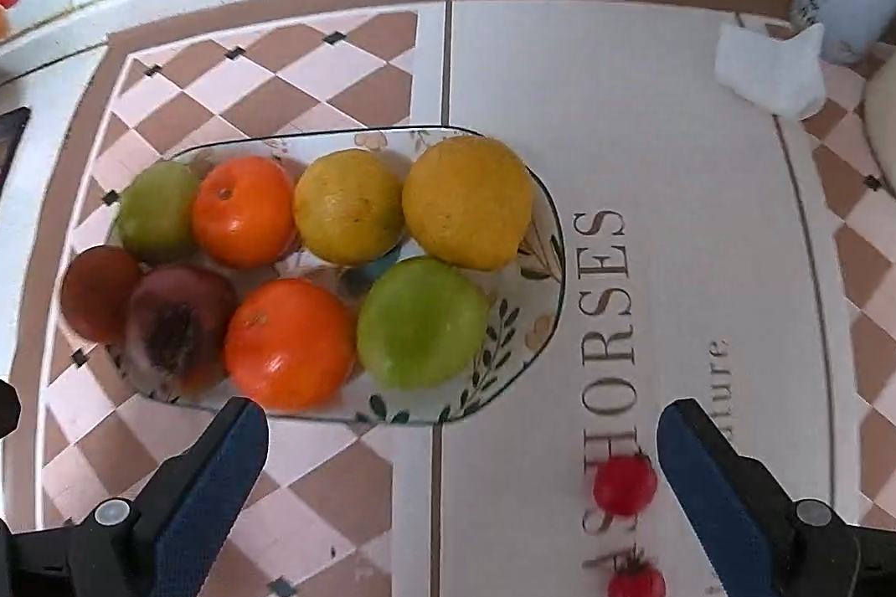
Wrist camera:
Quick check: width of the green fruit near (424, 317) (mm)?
From the image, the width of the green fruit near (424, 317) is estimated at 52 millimeters.

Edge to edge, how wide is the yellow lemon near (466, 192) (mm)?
The real-world width of the yellow lemon near (466, 192) is close to 57 millimeters.

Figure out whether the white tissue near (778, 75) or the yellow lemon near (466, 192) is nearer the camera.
Looking at the yellow lemon near (466, 192) and the white tissue near (778, 75), what sits nearer the lens is the yellow lemon.

